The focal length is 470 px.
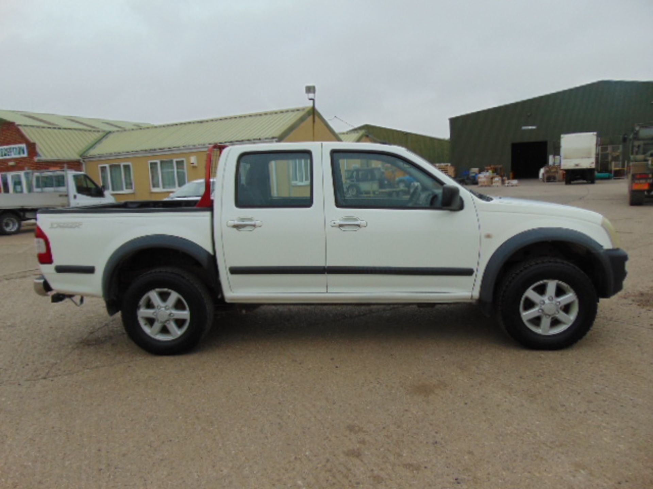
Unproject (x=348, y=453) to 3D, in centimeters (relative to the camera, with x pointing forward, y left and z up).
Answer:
(271, -13, -122)

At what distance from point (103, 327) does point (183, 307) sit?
1.50 m

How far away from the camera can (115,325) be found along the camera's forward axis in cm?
517

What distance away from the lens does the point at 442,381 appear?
354 centimetres

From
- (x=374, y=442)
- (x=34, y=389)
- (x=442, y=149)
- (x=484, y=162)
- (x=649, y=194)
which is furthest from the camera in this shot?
(x=442, y=149)

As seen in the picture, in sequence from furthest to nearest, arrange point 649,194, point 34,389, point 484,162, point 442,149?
1. point 442,149
2. point 484,162
3. point 649,194
4. point 34,389

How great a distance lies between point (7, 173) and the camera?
21750 mm

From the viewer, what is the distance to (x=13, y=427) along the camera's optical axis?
3076mm

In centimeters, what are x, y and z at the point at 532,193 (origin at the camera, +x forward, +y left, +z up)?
(2544, -1123, 278)

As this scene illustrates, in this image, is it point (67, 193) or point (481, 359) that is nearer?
point (481, 359)

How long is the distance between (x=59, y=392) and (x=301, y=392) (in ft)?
6.14

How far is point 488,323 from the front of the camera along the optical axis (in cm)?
482

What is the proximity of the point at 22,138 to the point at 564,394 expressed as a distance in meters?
26.4

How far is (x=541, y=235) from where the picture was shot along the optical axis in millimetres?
3879

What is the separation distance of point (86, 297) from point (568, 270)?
5919 millimetres

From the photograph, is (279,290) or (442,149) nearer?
(279,290)

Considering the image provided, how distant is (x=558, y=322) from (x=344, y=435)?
225cm

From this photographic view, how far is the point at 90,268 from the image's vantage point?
4168mm

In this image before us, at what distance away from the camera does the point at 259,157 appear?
416 centimetres

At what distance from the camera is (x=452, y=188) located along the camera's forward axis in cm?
379

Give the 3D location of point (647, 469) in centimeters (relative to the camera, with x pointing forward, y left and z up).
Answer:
(246, -170, -119)

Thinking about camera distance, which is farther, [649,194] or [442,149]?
[442,149]

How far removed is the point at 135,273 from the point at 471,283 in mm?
3086
